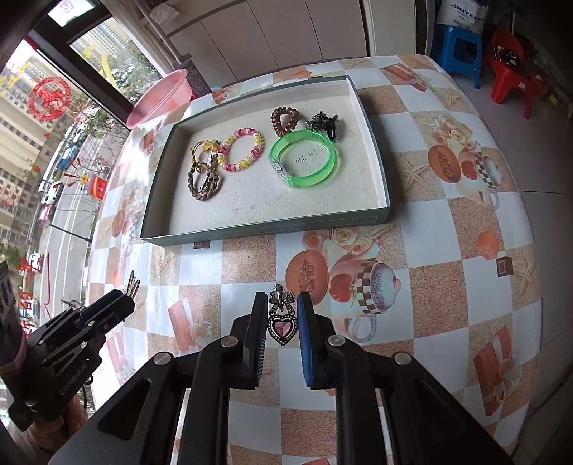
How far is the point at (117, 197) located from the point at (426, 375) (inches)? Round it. 20 in.
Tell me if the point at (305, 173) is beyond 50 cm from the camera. No.
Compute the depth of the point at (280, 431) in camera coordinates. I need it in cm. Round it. 17 cm.
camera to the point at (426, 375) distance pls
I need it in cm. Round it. 5 cm.
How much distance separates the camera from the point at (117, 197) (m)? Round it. 0.35 m.
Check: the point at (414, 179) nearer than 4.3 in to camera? No.
